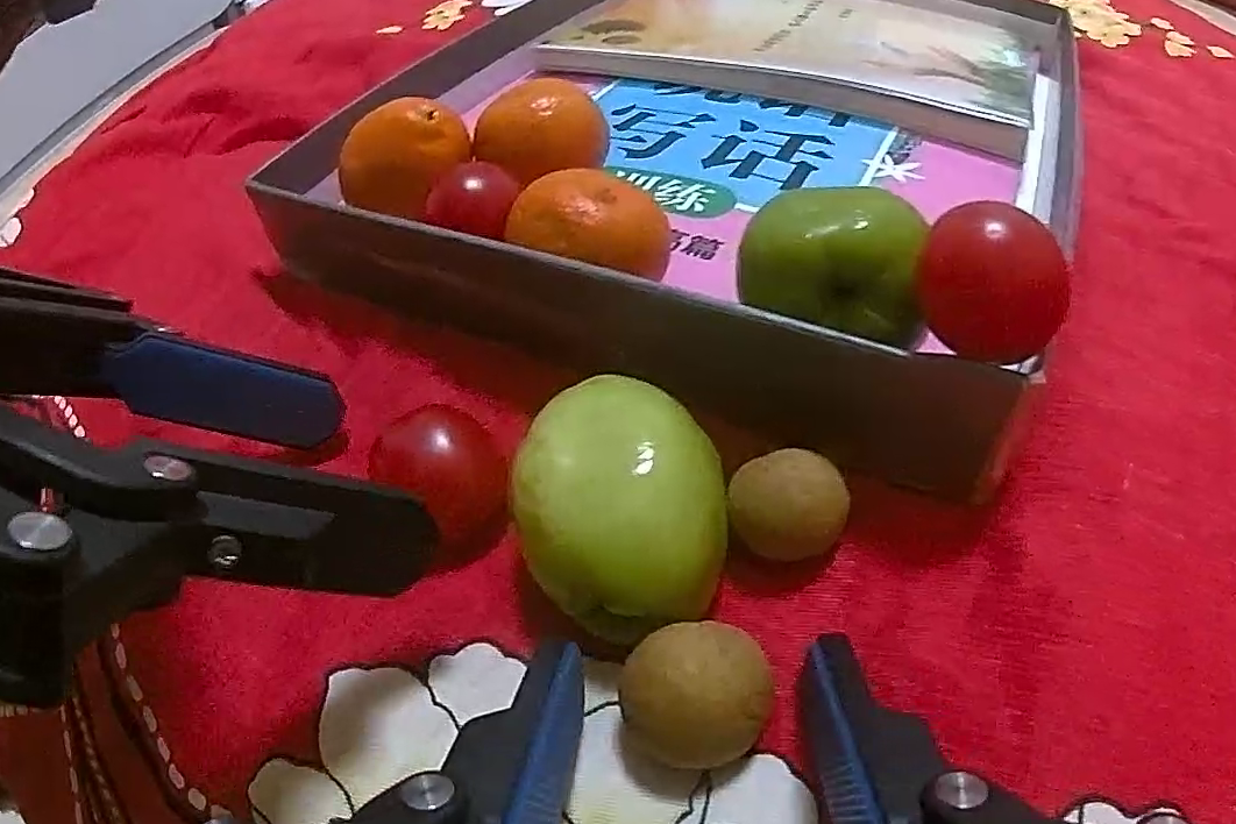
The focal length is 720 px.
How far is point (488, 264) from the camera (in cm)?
14.9
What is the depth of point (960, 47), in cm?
27.2
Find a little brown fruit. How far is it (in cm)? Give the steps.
Pixel: (695, 694)
Opposite edges: (622, 711), (774, 681)
Size in the image = √((774 - 622)² + (711 - 681)²) = 155 px
Physical size ≈ 2.5 cm
Distance = focal length × physical size / size in the image = 720 × 2.5 / 155 = 11.6 cm
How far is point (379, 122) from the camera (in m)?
0.168
